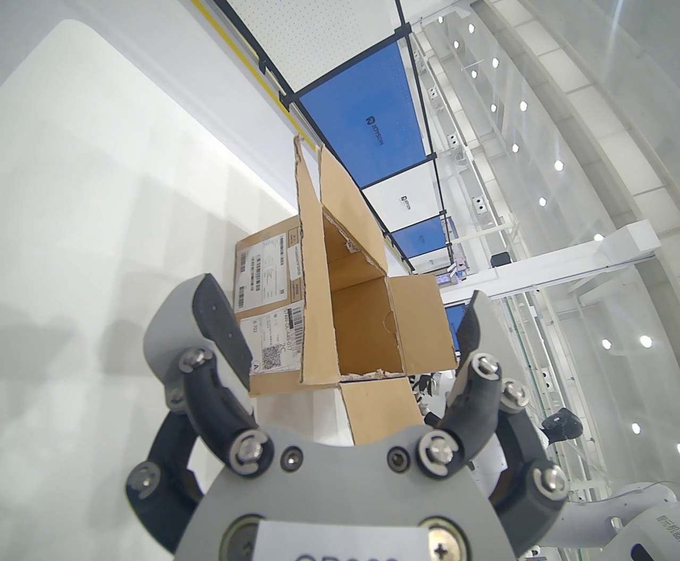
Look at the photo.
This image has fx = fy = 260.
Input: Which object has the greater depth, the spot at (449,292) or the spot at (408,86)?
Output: spot at (449,292)
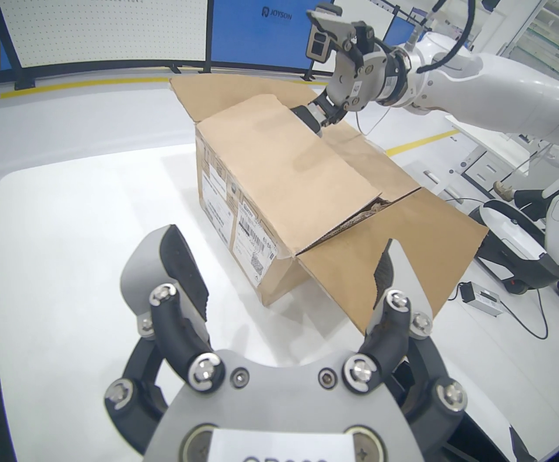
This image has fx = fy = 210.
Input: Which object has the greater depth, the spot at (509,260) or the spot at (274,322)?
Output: spot at (509,260)
